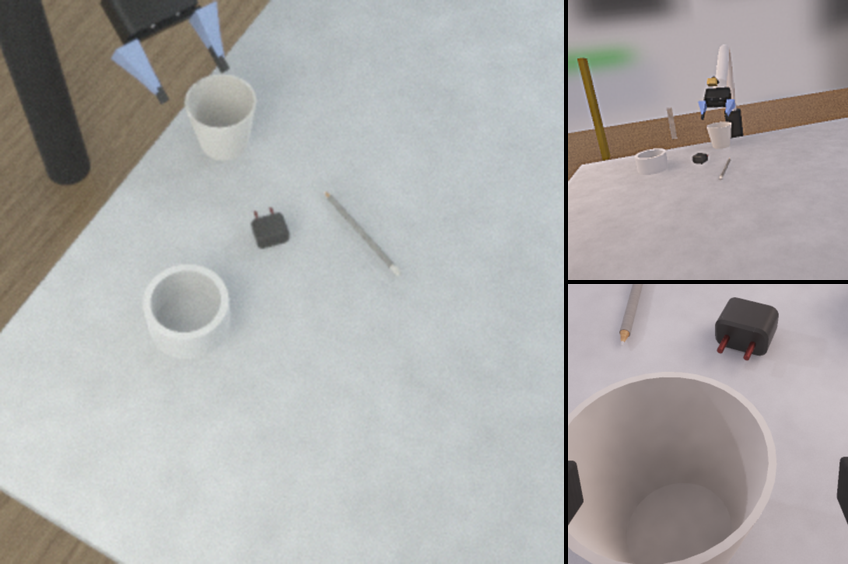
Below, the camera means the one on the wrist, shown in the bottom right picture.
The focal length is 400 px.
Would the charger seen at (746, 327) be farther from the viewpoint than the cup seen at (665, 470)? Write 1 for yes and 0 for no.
1
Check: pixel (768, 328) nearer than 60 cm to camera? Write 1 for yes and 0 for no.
1
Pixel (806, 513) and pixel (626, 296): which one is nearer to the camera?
pixel (806, 513)
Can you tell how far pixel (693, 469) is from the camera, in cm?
21.2 cm
